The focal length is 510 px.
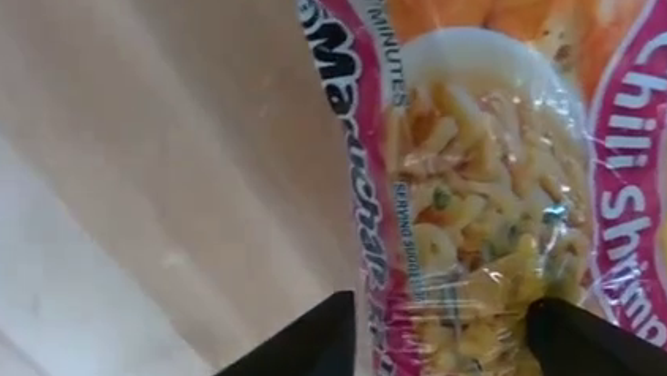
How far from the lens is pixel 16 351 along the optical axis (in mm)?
136

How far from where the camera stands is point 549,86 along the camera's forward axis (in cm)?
8.3

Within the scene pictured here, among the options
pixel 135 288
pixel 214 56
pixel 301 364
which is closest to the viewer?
pixel 301 364

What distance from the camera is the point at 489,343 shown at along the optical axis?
92 mm

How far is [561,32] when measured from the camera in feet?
0.267

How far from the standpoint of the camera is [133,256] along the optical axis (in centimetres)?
12.2

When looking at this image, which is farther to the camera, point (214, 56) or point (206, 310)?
point (206, 310)

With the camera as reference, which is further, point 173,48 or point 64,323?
point 64,323

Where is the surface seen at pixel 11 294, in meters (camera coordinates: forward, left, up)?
(0.129, 0.075, -0.025)

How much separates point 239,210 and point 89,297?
4.5 cm

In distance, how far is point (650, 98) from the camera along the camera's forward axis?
8.8 centimetres

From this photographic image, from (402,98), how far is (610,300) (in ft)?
0.196

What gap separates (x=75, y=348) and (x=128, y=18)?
0.084 meters

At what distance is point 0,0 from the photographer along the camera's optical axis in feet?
0.330

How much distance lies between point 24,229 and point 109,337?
3.3 centimetres

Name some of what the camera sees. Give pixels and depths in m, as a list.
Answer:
- green-yellow packet (523,225): 0.087 m

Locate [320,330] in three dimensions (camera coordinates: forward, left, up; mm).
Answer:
(83, 2, -23)

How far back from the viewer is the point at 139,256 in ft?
0.399
